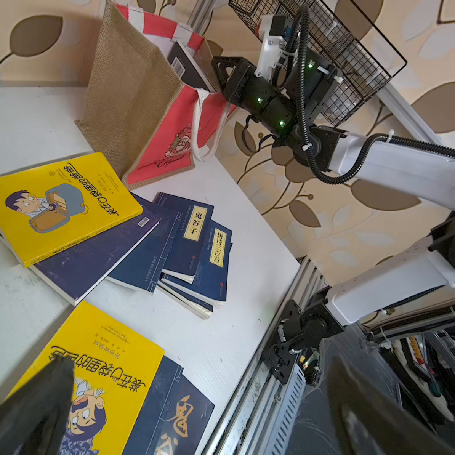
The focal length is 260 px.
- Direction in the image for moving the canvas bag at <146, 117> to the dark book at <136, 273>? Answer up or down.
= down
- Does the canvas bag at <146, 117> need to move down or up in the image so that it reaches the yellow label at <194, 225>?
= down
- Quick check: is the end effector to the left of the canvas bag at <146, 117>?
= No.
